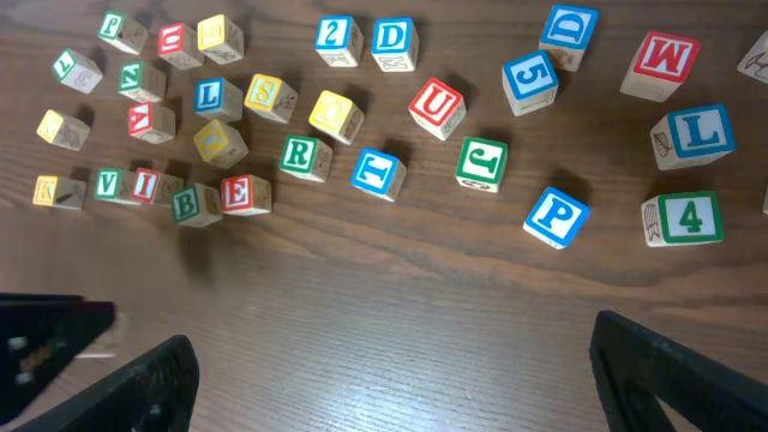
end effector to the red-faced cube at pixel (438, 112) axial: 219 millimeters.
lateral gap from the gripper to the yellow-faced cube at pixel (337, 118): Left: 35 millimeters.
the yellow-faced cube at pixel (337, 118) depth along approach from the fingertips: 241 millimeters.
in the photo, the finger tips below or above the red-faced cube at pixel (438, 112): Below.
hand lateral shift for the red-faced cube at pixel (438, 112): Right: 41 millimeters.
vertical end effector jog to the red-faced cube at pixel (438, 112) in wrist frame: Up: 21 millimeters.
